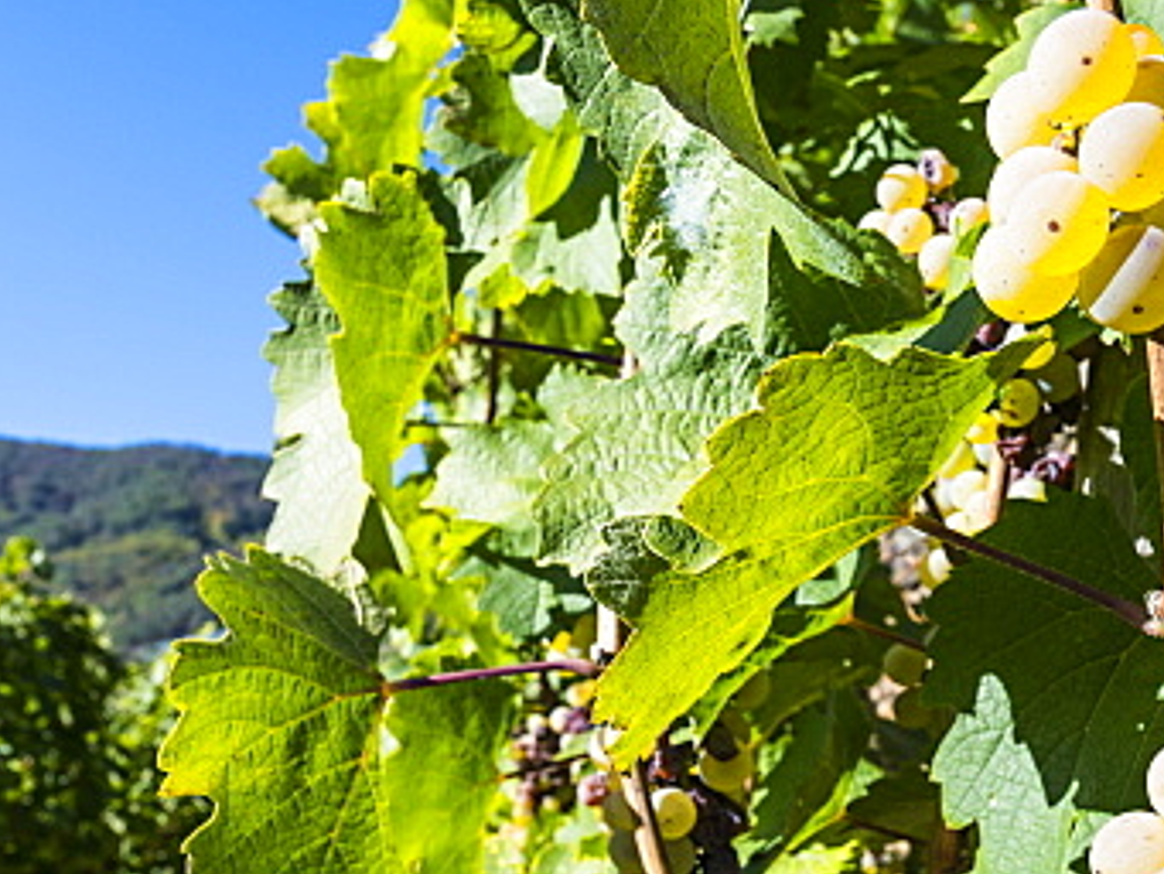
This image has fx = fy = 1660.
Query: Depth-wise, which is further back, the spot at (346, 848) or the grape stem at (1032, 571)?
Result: The spot at (346, 848) sits farther back.
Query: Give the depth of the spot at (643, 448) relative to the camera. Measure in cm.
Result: Somewhere near 28.1 cm.
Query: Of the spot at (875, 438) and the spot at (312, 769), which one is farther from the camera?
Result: The spot at (312, 769) is the farther one.
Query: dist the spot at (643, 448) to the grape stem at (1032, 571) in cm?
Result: Roughly 6.9 cm in a straight line.
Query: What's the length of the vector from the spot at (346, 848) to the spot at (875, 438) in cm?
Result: Roughly 17.9 cm in a straight line.
